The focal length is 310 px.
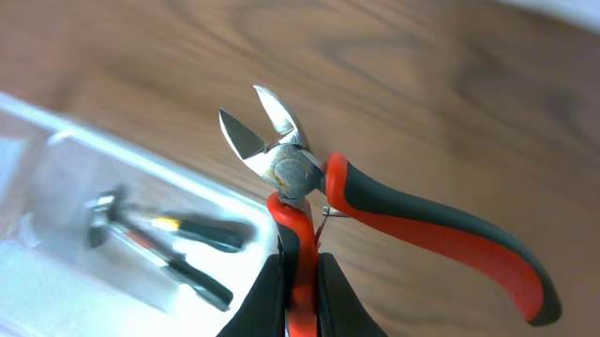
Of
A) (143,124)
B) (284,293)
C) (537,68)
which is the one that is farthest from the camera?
(143,124)

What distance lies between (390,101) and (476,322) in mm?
233

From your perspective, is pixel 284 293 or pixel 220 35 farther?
pixel 220 35

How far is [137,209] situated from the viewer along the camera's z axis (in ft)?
1.112

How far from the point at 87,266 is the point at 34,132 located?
0.562 ft

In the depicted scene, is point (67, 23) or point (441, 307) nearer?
point (441, 307)

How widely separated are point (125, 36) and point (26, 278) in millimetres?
308

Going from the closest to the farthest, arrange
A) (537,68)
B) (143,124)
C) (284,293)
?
(284,293) → (537,68) → (143,124)

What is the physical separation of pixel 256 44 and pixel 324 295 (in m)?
0.306

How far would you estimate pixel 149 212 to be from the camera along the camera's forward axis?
0.337 metres

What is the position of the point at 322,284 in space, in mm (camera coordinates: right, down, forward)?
(6, 28, 74)

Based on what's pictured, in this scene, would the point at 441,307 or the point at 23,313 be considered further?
the point at 23,313

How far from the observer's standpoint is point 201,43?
1.090 ft

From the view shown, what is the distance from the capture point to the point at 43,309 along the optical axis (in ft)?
1.159

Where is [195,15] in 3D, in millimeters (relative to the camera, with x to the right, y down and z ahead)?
(-112, -167, 333)

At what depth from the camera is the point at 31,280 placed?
1.167 feet

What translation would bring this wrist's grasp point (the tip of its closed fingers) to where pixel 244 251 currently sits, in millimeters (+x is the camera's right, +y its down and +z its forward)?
(-56, 55, 228)

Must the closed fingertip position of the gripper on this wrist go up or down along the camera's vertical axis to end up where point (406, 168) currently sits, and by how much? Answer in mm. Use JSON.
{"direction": "up", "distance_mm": 34}

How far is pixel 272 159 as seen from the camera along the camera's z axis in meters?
0.082

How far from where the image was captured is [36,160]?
0.356m

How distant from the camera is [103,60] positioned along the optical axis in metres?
0.347

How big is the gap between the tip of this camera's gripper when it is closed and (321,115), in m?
0.239

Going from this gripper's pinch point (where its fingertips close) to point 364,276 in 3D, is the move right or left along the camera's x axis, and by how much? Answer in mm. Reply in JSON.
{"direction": "right", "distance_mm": 68}

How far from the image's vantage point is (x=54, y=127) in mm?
354

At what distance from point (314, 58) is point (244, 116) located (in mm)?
96

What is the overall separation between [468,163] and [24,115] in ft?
1.638

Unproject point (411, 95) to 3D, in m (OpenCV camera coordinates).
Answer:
(0.114, -0.072, 0.304)
